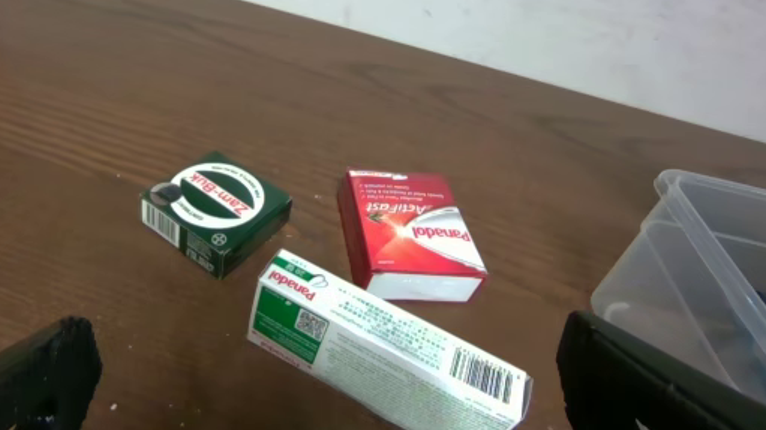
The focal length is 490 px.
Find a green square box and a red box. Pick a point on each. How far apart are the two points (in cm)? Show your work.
Green square box: pixel (215, 210), depth ≈ 27.9 cm
Red box: pixel (411, 247), depth ≈ 28.2 cm
Difference in the image plane ≈ 11.5 cm
Depth difference = 28.2 - 27.9 = 0.3 cm
Straight-line distance = sqrt(difference in the image plane^2 + depth difference^2) = sqrt(11.5^2 + 0.3^2) = 11.5 cm
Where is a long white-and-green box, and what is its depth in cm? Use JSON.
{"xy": [421, 376], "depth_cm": 20.0}
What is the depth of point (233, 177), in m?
0.304
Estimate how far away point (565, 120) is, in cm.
51.6
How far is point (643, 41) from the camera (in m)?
0.532
